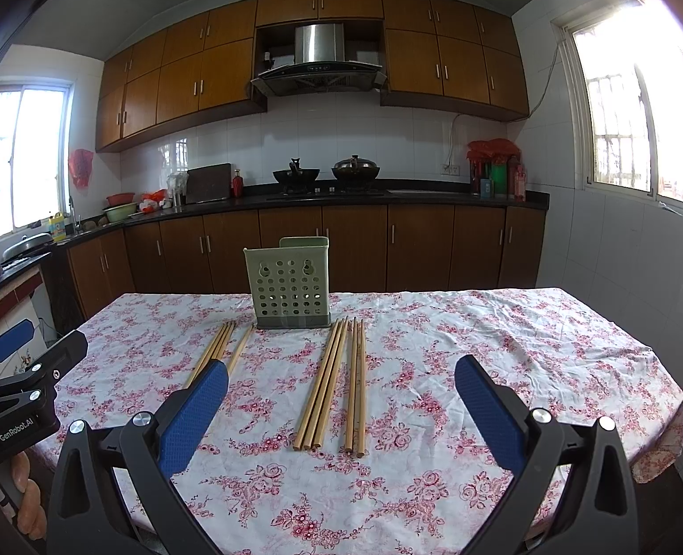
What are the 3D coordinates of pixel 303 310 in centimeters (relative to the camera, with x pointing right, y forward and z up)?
(-5.9, 42.8, -5.1)

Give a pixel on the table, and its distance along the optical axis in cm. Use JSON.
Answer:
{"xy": [542, 347], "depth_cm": 33.8}

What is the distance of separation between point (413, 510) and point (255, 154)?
2153 millimetres

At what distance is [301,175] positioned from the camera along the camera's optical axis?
5.074 feet

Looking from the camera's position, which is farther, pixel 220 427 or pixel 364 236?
pixel 364 236

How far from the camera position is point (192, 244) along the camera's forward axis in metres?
1.52

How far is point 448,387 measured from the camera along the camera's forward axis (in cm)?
29.2

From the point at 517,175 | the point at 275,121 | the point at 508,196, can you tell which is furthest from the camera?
the point at 275,121

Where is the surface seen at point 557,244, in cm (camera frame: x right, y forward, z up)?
(138.5, 134.0, 22.0)

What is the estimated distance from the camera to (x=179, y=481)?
163 mm

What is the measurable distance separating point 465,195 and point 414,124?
0.67 m

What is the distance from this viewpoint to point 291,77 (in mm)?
1340

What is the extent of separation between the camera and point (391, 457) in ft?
0.69

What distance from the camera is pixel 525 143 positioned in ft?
5.02

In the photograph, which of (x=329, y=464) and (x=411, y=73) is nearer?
(x=329, y=464)

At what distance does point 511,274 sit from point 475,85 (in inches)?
51.72

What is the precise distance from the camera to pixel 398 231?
1503mm

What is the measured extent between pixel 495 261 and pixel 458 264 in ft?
0.87
